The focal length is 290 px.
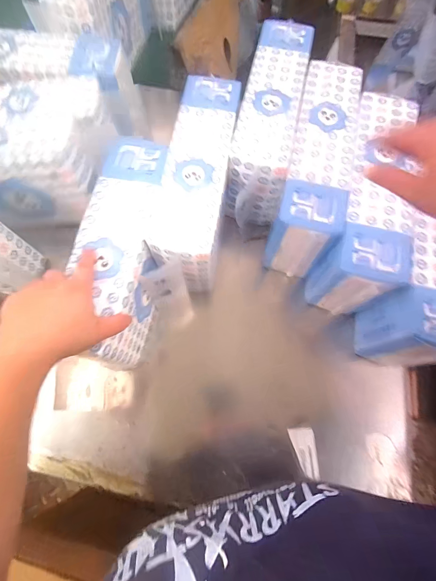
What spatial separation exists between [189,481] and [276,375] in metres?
0.358

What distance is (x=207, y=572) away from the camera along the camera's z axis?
0.623 ft

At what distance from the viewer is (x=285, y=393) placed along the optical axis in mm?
709

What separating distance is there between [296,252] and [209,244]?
146mm

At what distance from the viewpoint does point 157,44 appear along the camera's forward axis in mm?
723

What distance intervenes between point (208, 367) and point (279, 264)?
1.180 feet

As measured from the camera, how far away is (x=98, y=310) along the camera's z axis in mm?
345

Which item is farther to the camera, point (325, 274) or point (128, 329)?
point (325, 274)

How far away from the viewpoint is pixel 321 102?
18.01 inches

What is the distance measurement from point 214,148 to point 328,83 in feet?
0.742

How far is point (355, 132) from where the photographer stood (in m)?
0.433

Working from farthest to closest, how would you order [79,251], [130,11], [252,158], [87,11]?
[130,11] → [87,11] → [252,158] → [79,251]

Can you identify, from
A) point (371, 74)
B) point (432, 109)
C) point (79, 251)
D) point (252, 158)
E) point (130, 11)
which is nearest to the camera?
point (79, 251)

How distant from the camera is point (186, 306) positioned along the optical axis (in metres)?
0.589

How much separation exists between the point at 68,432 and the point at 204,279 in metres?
0.311

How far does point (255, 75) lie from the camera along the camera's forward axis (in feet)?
1.552

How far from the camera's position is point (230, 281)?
2.094 feet

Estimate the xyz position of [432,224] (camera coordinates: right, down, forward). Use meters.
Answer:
(0.284, -0.087, 0.383)

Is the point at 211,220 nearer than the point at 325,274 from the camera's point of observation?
Yes

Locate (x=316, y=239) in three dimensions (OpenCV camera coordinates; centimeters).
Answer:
(13.7, -7.1, 40.3)

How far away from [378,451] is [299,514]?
11.57 inches

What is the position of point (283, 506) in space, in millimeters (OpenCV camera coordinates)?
(52, 171, 230)

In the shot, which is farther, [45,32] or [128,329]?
[45,32]
